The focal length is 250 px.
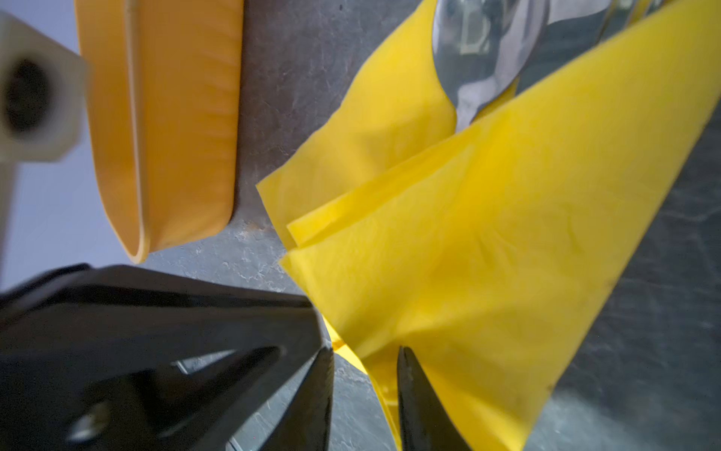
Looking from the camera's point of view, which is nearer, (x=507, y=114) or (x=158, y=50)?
(x=507, y=114)

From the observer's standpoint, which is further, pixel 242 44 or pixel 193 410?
pixel 242 44

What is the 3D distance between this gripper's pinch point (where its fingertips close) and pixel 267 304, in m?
0.040

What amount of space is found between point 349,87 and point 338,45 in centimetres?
2.2

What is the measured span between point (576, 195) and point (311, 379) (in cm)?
9.6

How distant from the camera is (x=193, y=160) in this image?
174mm

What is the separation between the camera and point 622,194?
7.3cm

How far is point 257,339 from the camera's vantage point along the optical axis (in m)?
0.088

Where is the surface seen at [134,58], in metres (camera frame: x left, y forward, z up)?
(0.119, 0.131, 0.076)

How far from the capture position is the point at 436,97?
102 millimetres

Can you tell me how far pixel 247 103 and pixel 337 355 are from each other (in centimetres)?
17.8

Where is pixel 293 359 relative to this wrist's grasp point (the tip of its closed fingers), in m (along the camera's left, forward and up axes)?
(0.026, 0.002, 0.000)

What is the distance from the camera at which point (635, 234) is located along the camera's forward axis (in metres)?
0.073

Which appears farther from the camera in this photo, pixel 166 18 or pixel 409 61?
pixel 166 18

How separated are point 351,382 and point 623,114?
0.170 m

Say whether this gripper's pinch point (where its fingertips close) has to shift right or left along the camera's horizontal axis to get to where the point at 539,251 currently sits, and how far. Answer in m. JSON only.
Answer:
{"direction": "right", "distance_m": 0.059}

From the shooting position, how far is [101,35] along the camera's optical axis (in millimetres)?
221

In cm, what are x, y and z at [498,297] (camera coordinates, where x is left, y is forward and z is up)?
(-4.8, 9.1, -2.7)

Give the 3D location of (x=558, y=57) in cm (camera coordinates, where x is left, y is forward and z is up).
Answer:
(-6.1, 7.9, 4.6)

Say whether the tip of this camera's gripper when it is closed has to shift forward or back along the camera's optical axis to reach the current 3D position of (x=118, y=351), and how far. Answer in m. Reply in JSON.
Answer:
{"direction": "back", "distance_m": 0.028}

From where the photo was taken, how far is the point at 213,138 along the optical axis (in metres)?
0.181

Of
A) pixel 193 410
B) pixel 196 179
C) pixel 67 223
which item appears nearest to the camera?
pixel 193 410

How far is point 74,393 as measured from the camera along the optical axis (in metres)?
0.061

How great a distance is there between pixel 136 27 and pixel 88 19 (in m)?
0.160

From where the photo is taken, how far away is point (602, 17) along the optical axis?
0.237ft

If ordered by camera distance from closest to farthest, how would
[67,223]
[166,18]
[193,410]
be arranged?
[193,410]
[166,18]
[67,223]

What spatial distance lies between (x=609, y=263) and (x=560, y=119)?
0.043 meters
